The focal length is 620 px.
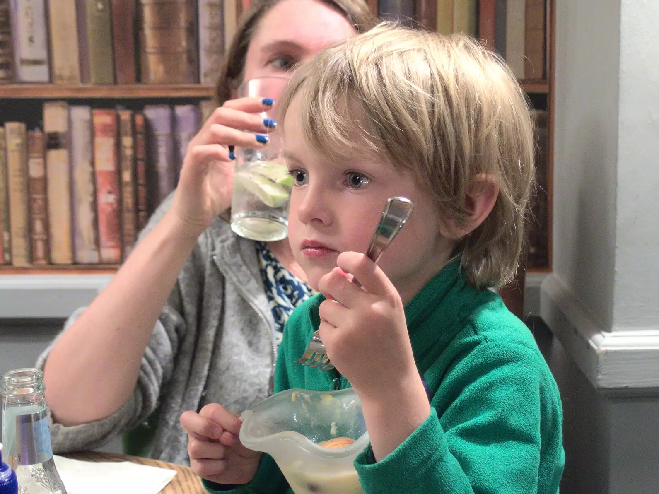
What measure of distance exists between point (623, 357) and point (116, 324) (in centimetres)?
85

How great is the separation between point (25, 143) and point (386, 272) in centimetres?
133

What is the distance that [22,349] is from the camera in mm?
1736

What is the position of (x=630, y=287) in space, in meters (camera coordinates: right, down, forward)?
(0.48, 0.07, 0.99)

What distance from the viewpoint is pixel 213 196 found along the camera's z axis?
1145 mm

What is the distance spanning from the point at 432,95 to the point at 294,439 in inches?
15.3

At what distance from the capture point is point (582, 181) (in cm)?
119

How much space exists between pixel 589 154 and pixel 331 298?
2.36 ft

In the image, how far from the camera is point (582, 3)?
1.21 metres

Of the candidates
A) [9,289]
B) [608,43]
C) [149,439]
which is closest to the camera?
[608,43]

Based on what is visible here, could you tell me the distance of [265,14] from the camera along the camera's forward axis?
1.29 metres

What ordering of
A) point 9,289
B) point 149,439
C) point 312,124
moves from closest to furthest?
point 312,124, point 149,439, point 9,289

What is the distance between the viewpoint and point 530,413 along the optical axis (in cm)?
62

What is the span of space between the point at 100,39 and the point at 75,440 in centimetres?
105

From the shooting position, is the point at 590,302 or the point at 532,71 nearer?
the point at 590,302

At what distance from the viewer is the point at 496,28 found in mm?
1480

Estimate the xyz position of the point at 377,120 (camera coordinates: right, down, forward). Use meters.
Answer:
(0.05, -0.14, 0.66)

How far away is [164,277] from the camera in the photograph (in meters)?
1.11

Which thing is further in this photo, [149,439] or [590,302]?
[149,439]

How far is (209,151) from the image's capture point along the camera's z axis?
41.9 inches

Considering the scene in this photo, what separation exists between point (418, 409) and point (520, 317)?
3.18 feet

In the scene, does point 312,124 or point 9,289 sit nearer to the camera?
point 312,124

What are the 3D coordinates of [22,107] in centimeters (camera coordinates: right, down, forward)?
(-82, -37, 165)
